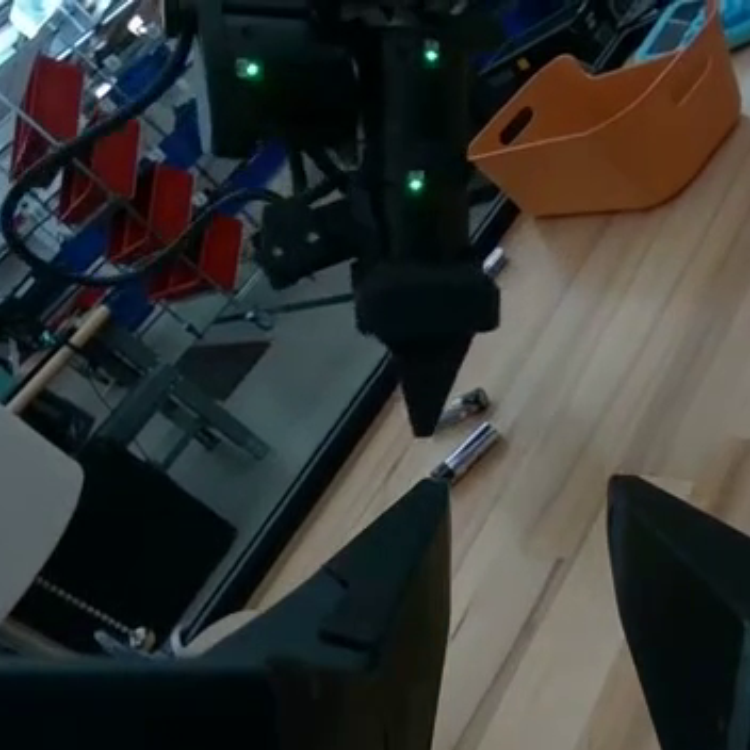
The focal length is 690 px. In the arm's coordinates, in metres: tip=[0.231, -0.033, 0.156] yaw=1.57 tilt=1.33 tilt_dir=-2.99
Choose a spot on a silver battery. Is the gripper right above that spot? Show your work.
Silver battery: pixel (482, 439)
Going straight down, the gripper lands: below the image
Error right in the image ≈ -0.101 m
Error up in the image ≈ 0.244 m
Image right, in the arm's axes = (cos(yaw), sin(yaw)) = (cos(1.57), sin(1.57)) = (0.001, 1.000)
Image up, in the arm's axes = (-sin(yaw), cos(yaw)) = (-1.000, 0.001)
Move = error right · image right + error up · image up = -0.101 · (0.001, 1.000) + 0.244 · (-1.000, 0.001) = (-0.244, -0.101) m
Goal = tip + move = (0.231, -0.033) + (-0.244, -0.101) = (-0.013, -0.134) m
Distance to move = √((-0.244)² + (-0.101)²) = 0.264 m
Lined up (within 0.02 m)? 0.264 ≥ 0.02, so no
